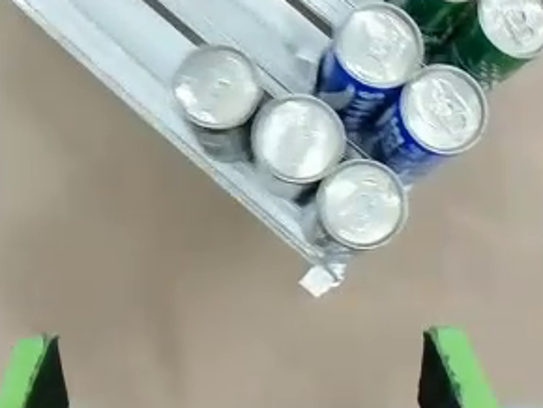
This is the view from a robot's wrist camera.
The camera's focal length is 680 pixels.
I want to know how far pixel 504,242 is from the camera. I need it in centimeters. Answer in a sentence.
From the viewpoint of this photo, pixel 504,242 is 51.5 centimeters away.

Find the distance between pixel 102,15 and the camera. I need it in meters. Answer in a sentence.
Pixel 102,15 lies at roughly 0.509 meters from the camera.

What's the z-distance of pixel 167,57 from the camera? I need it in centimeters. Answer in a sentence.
The distance from the camera to pixel 167,57 is 50.8 centimeters.

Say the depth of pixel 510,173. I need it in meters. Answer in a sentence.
In camera coordinates, pixel 510,173 has a depth of 0.519 meters.

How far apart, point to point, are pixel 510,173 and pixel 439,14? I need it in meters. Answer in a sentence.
As the crow flies, pixel 510,173 to pixel 439,14 is 0.177 meters.

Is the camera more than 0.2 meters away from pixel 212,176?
Yes

